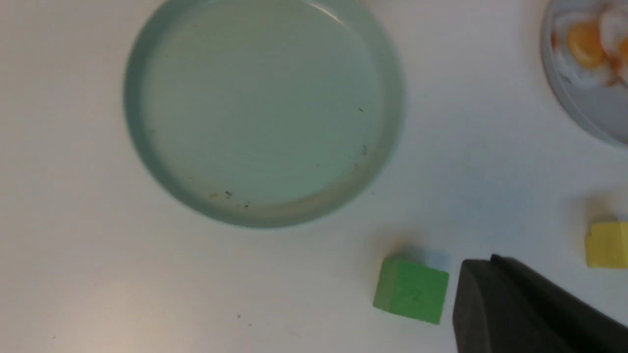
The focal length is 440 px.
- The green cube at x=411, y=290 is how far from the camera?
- Around 27.1 centimeters
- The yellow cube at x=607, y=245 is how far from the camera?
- Around 32.1 centimeters
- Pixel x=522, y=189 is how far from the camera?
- Around 34.6 centimeters
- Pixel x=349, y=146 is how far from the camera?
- Around 31.4 centimeters
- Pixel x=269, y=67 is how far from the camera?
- Around 31.4 centimeters
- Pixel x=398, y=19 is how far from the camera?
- Around 35.8 centimeters
